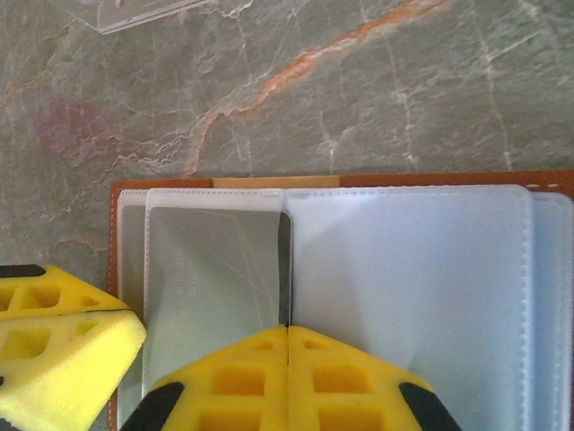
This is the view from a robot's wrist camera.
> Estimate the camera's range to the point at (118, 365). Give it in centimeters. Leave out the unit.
11.0
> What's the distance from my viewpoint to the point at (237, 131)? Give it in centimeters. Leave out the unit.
11.1
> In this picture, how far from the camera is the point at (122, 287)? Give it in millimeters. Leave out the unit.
136
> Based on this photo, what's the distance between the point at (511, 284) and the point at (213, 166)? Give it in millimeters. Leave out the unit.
90
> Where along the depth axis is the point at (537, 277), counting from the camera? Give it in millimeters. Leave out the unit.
68
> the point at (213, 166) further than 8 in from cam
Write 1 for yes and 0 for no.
0
